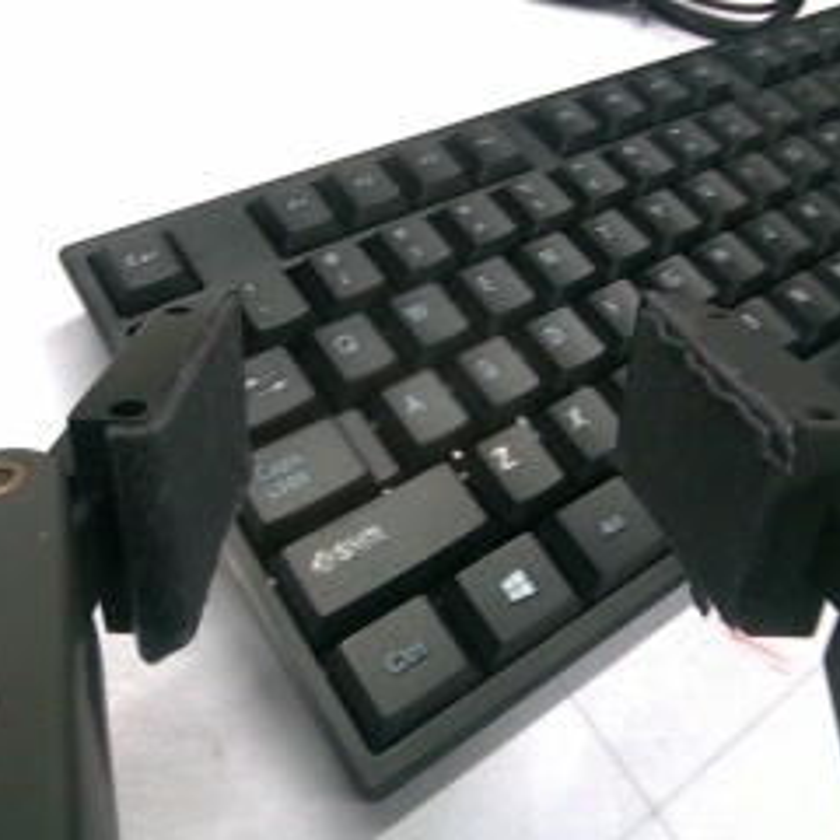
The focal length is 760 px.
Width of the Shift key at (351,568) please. About 1.7 centimetres.
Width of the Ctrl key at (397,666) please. About 2.0 centimetres.
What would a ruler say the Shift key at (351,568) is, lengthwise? About 3.8 centimetres.
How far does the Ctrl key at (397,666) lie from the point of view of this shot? About 12.4 centimetres.
